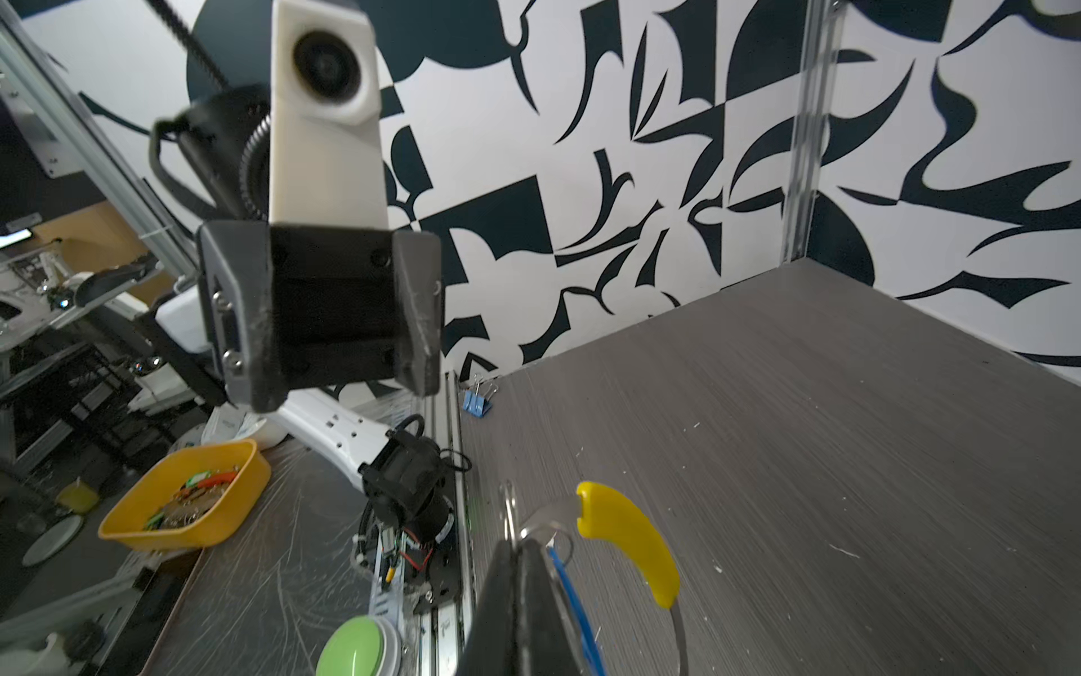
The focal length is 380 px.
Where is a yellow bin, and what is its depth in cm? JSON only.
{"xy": [148, 496], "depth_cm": 67.6}
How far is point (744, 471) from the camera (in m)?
0.452
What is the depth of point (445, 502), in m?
0.492
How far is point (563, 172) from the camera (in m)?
0.626
